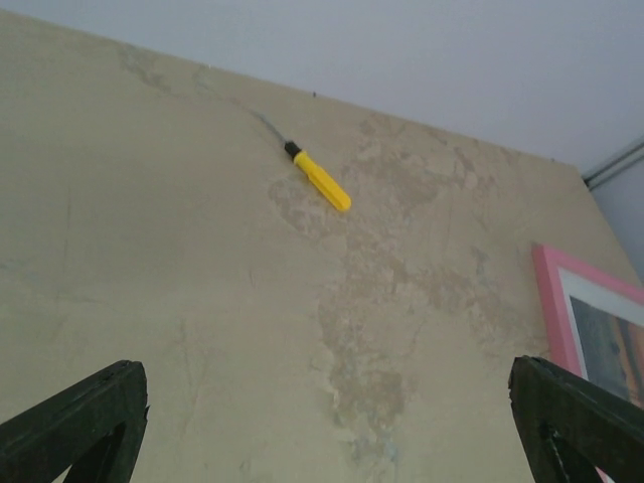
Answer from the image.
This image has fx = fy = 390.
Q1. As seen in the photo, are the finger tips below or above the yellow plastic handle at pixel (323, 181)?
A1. below

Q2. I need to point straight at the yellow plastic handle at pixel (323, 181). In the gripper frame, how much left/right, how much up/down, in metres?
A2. 0.004 m to the left, 0.055 m down

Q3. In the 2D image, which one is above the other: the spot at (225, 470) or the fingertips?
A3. the fingertips

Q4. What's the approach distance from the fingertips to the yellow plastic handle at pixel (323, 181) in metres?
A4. 0.350 m

